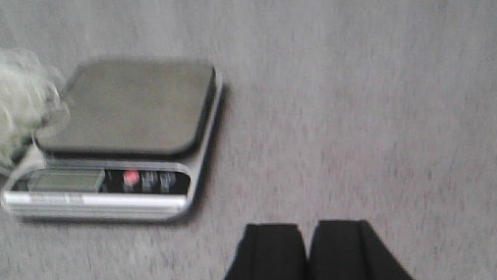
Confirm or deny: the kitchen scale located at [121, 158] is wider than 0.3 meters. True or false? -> False
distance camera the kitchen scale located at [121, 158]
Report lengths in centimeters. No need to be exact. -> Around 41 centimeters.
